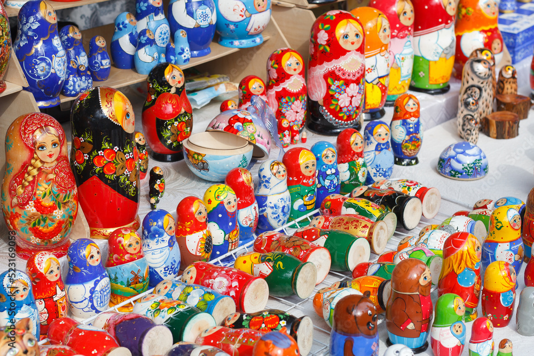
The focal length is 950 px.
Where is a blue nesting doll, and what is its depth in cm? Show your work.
Pixel: (86, 280)
Edges: (83, 238), (89, 316)
Size in pixels = sqrt((89 - 83)^2 + (316 - 238)^2) = 78 px
Real size ≈ 10.8 cm
Depth = focal length * real size / size in pixels = 950 * 10.8 / 78 = 131.5 cm
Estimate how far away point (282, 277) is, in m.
1.355
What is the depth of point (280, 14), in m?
1.935
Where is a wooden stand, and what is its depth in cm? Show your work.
Pixel: (501, 125)
Edges: (481, 125), (518, 124)
Size in pixels = sqrt((518 - 481)^2 + (125 - 124)^2) = 37 px
Real size ≈ 7.3 cm
Depth = focal length * real size / size in pixels = 950 * 7.3 / 37 = 187.4 cm
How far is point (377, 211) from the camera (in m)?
1.508
